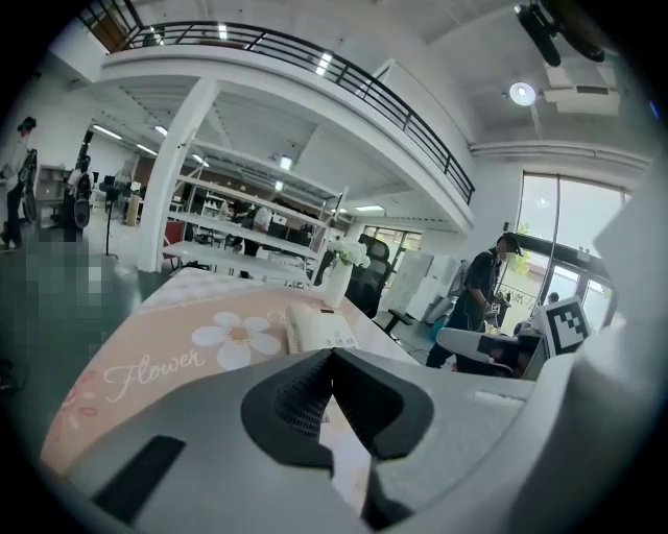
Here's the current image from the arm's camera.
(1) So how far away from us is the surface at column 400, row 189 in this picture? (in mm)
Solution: Close to 2777 mm.
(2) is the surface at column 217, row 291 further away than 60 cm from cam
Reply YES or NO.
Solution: NO
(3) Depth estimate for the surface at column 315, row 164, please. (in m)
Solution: Somewhere near 3.122 m.
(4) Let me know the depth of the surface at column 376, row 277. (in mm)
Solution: Its depth is about 1318 mm.
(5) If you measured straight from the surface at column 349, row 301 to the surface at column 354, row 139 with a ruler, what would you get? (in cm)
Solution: Roughly 202.3 cm.
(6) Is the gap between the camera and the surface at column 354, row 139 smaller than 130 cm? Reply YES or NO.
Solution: NO
